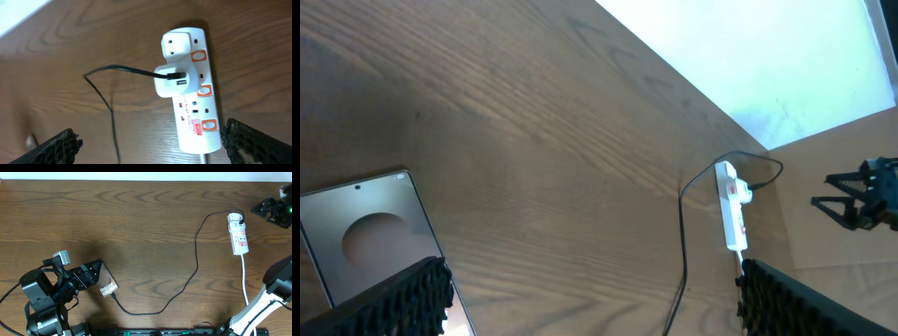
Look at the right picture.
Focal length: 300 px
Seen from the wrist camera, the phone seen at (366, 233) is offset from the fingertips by 185 mm to the left.
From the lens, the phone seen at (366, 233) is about 237 mm away.
